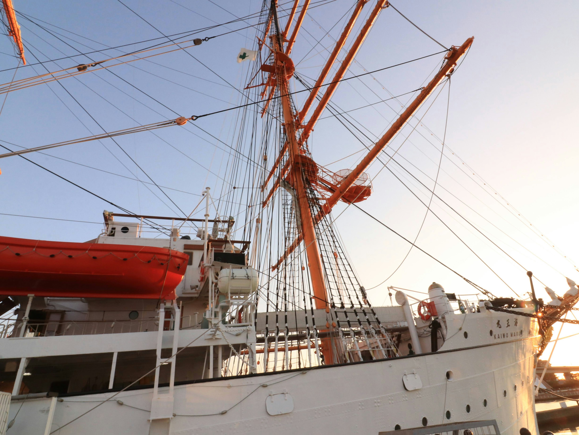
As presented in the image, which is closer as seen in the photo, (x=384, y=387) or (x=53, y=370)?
(x=384, y=387)

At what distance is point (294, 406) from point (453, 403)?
3.92m

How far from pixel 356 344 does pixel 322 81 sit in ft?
42.1

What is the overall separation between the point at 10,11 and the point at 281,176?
10.9 meters

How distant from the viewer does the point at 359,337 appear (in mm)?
8779

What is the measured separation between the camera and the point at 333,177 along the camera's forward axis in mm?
14729

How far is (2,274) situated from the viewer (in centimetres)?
687

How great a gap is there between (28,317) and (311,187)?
10175 mm

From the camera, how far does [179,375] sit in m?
9.01

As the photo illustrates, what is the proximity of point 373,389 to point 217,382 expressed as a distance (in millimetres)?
3270

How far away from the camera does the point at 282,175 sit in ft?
47.8

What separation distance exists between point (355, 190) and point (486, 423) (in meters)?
11.2

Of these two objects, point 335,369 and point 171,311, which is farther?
point 171,311

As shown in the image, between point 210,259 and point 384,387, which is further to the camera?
point 210,259

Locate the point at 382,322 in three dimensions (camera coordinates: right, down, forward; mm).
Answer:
(2858, 3218, 9758)

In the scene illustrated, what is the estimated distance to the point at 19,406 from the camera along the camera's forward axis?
18.1 feet

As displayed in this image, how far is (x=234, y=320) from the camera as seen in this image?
7.91 m

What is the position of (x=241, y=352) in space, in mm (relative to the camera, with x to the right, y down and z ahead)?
(-1176, 3270, 7700)

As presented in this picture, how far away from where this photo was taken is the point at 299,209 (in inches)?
550

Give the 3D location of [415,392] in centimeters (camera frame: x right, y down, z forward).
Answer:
(277, 385, 696)

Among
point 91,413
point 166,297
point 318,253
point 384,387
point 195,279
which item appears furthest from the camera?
point 318,253

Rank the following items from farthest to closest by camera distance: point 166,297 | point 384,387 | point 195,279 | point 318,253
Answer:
point 318,253, point 195,279, point 166,297, point 384,387

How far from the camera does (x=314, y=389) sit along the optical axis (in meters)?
6.38
